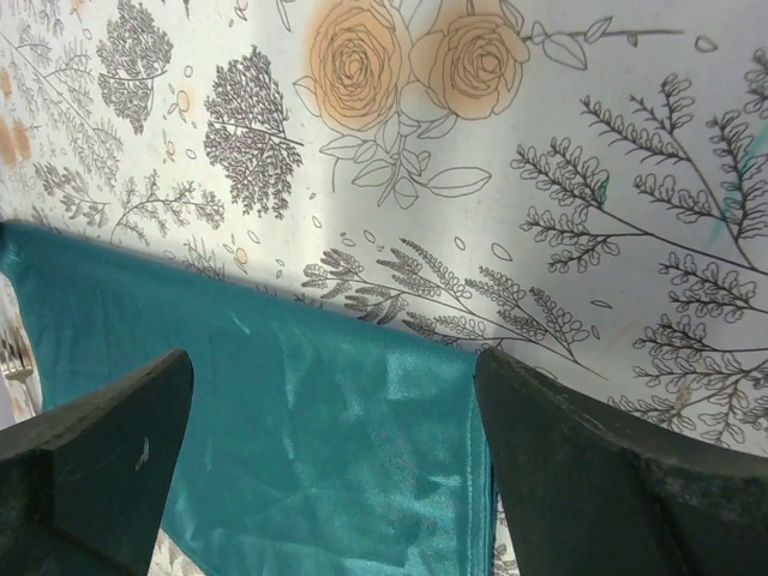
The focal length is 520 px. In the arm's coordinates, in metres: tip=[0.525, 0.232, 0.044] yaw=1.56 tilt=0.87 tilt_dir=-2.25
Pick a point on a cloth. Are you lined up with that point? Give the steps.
Cloth: pixel (333, 480)
Going straight down, the gripper lands at: (410, 317)
Error right in the picture ≈ -0.037 m
Error up in the picture ≈ -0.092 m
Picture right, in the arm's axes = (cos(yaw), sin(yaw)) = (cos(1.56), sin(1.56)) = (0.011, 1.000)
Picture up, in the arm's axes = (-sin(yaw), cos(yaw)) = (-1.000, 0.011)
Move = error right × picture right + error up × picture up = -0.037 × (0.011, 1.000) + (-0.092) × (-1.000, 0.011) = (0.092, -0.038) m
Target = tip + move = (0.525, 0.232) + (0.092, -0.038) = (0.617, 0.194) m
Length of the move = √(0.092² + (-0.038)²) = 0.100 m
Lined up (within 0.02 m)? 0.100 ≥ 0.02, so no
